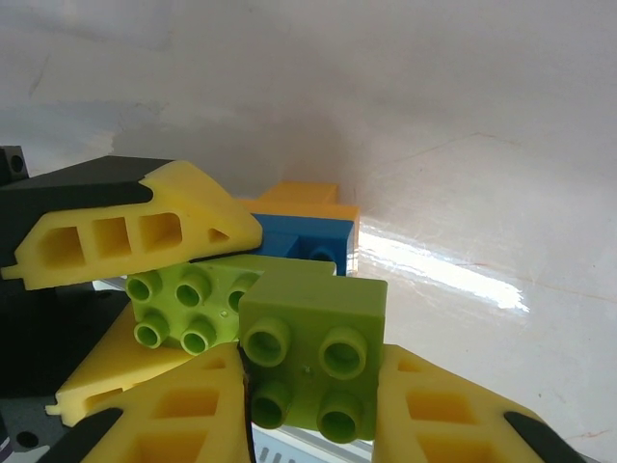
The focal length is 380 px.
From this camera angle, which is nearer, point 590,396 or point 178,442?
point 178,442

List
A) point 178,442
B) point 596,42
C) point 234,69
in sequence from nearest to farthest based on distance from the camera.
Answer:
point 178,442, point 596,42, point 234,69

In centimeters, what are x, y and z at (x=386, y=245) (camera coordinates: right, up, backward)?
(4.2, -0.7, -20.2)

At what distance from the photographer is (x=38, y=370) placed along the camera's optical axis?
0.109 meters

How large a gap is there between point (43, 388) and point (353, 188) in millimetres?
149

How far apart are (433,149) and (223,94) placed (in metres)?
0.110

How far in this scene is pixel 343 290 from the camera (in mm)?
86

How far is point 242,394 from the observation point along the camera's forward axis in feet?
0.227

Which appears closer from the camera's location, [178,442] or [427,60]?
[178,442]

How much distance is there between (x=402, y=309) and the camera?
212 mm

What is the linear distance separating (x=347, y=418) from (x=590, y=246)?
159mm

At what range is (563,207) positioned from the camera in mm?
173

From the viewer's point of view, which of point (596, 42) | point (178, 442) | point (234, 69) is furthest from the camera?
point (234, 69)

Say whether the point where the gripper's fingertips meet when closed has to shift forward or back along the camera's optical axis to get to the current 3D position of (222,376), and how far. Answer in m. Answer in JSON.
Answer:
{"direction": "back", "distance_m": 0.019}

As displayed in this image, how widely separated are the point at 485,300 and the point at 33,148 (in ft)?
0.946

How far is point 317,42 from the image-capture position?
0.177 meters

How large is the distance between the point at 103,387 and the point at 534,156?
0.189m

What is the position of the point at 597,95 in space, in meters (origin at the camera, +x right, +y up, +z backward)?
(0.120, 0.056, -0.156)

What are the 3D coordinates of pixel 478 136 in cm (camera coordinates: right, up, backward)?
(7.9, 4.3, -17.2)

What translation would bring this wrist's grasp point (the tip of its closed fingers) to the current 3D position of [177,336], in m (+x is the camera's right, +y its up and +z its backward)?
(-0.041, 0.002, -0.022)

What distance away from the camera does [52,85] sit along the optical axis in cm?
22.2

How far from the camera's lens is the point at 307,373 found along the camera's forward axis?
82 millimetres

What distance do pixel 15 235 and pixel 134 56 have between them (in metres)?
0.148

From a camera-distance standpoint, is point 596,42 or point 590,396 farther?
point 590,396

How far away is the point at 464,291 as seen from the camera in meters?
0.199

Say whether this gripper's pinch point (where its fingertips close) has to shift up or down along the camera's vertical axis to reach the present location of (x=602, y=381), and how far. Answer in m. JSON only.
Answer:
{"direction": "down", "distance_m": 0.045}

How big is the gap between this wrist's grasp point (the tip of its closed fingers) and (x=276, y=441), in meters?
0.217
